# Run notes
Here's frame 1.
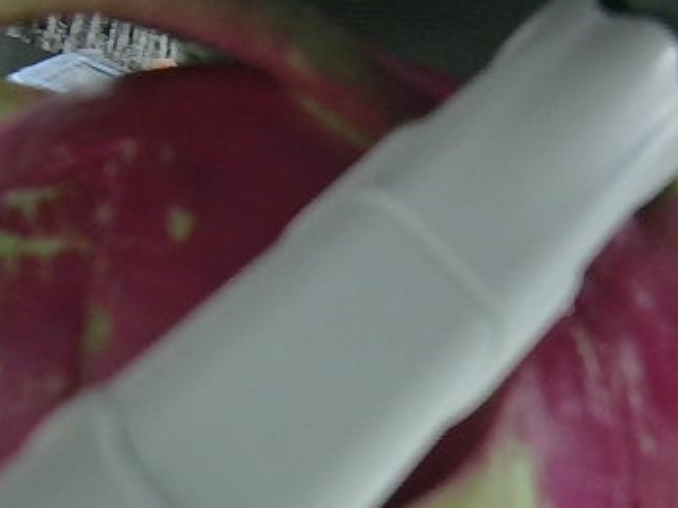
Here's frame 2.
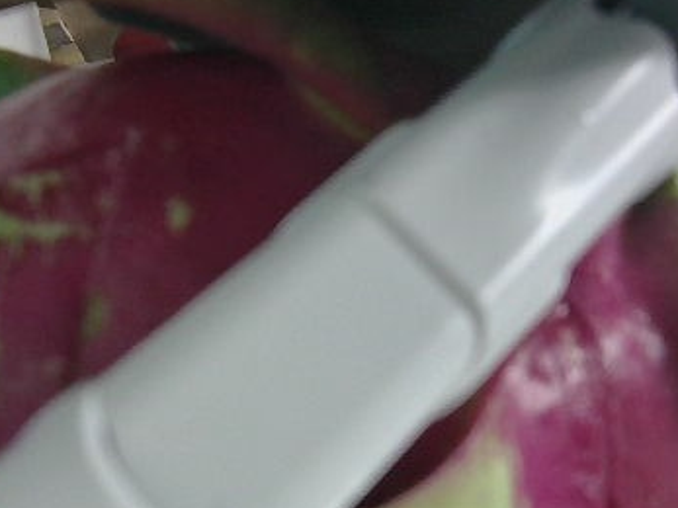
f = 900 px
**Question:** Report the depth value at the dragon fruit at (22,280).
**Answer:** 7.8 cm

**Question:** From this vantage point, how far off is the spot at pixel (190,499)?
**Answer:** 5.5 cm

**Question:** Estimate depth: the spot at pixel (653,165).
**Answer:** 7.5 cm

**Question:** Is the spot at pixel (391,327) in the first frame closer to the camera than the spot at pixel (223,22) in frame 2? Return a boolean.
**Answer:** true

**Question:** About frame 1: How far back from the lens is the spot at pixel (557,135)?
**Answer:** 7.1 cm

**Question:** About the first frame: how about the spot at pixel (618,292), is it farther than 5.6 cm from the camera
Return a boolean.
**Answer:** true

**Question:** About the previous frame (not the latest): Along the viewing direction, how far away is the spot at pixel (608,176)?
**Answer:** 7.2 cm

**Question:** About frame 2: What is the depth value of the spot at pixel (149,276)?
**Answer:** 7.9 cm

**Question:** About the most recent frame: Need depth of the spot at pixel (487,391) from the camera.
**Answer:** 7.7 cm

